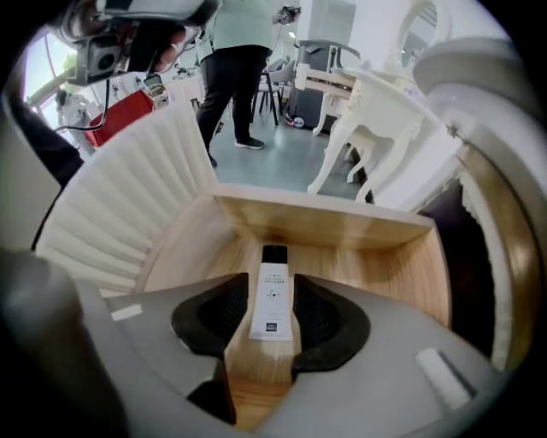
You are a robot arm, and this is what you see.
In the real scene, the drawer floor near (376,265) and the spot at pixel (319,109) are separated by 173cm, point to point.
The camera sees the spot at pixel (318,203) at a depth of 11cm.
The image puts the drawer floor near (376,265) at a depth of 17cm.
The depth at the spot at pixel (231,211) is 13cm.
